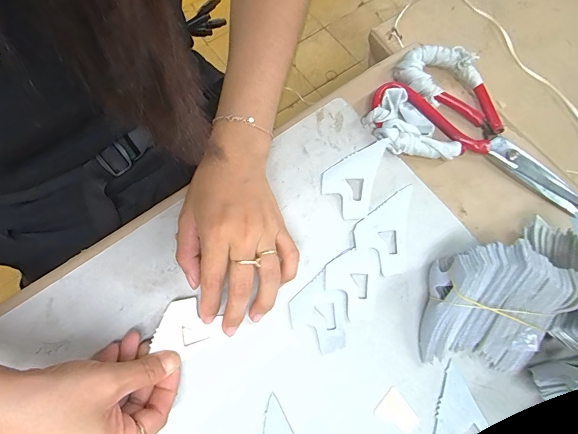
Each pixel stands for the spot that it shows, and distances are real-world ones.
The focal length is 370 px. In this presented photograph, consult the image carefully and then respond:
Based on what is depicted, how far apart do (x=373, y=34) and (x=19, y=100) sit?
397 millimetres

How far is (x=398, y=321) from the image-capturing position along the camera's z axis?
306 mm

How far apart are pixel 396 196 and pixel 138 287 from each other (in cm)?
24.2

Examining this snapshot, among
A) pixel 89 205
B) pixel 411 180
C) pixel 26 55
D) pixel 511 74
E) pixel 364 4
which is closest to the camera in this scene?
pixel 26 55

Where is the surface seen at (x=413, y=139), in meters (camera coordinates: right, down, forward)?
(0.111, -0.070, 0.338)

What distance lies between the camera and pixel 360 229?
1.072ft

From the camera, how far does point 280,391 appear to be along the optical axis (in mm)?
285

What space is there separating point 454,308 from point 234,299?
0.531 ft

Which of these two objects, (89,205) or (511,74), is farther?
(511,74)

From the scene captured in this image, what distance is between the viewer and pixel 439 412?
0.924 ft

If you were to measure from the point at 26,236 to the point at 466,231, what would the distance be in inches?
15.54

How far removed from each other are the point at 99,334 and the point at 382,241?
0.822ft

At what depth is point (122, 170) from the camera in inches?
11.95

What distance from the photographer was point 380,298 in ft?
1.015

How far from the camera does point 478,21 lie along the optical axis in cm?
45.2

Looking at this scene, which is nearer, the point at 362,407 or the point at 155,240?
the point at 362,407

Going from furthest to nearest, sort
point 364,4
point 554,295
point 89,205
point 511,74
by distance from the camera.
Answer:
point 364,4
point 511,74
point 89,205
point 554,295

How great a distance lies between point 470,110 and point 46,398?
407mm

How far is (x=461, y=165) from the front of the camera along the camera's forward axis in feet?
1.159

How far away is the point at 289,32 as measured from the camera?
0.311 meters

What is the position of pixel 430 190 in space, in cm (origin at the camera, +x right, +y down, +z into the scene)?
(12.8, -2.5, 34.4)

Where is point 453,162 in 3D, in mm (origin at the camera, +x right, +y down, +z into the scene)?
(152, -50, 351)

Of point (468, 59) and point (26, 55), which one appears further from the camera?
point (468, 59)
